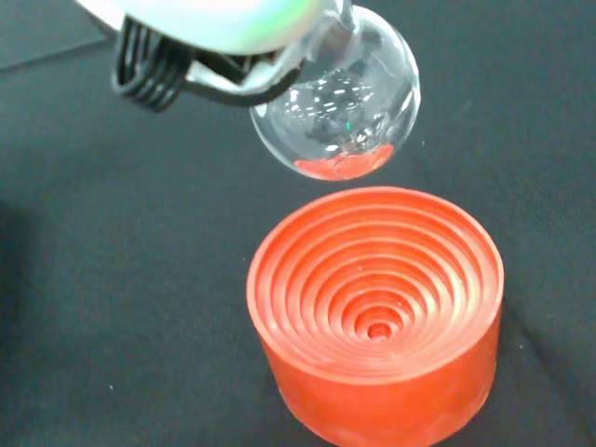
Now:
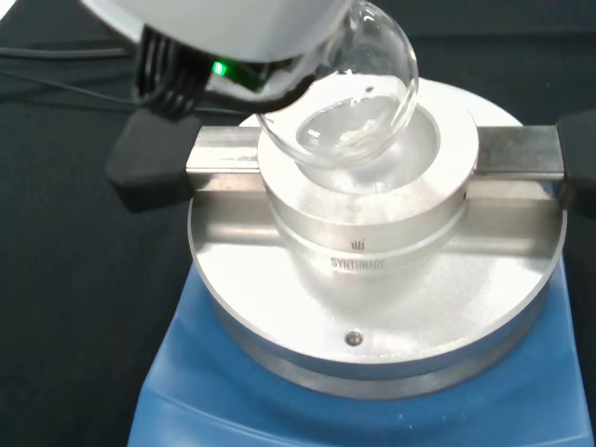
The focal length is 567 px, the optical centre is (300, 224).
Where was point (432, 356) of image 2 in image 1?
out of view
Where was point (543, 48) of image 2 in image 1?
[51, 63]
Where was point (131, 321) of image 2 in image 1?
out of view
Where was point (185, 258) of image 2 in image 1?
out of view
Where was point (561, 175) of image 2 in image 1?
out of view
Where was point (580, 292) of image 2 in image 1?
[28, 230]
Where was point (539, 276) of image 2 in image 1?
out of view
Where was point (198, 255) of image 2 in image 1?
out of view
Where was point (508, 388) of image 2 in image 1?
out of view
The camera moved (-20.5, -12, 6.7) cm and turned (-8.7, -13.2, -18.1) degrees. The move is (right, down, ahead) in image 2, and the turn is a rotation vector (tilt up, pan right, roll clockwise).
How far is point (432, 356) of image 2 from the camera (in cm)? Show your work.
Match in image 1: out of view, so can't triangulate
Depth ≈ 18.3 cm
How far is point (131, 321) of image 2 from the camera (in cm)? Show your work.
Match in image 1: out of view, so can't triangulate
Depth ≈ 30.6 cm
